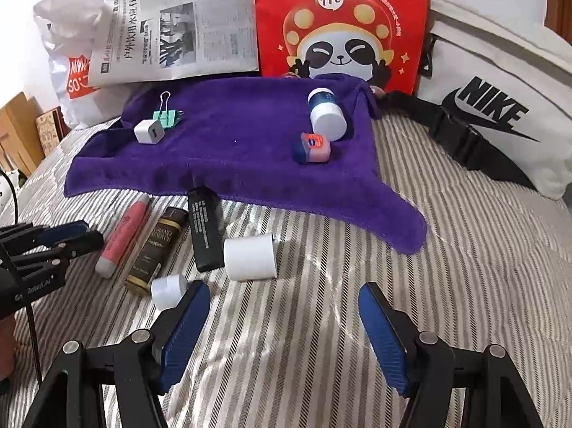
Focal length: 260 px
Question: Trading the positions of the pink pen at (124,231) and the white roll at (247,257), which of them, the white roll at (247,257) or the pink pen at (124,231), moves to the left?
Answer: the white roll

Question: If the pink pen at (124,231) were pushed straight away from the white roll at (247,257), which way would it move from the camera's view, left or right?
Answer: left

